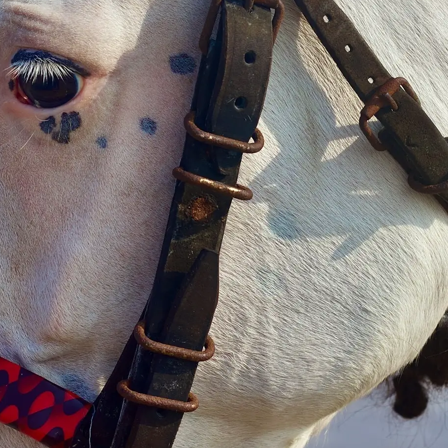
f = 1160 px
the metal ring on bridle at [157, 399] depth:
60 cm.
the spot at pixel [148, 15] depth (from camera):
62 cm.
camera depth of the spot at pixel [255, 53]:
59 cm.
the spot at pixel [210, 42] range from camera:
60 cm.
